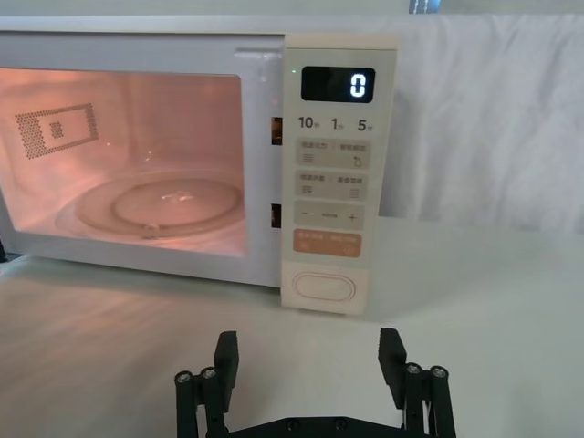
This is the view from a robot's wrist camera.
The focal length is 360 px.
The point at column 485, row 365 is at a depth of 30.6 cm.
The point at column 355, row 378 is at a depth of 29.1 cm.
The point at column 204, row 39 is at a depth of 26.0 cm.
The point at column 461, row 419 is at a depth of 26.0 cm.
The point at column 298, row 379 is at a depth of 28.9 cm.
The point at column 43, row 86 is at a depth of 44.6 cm.
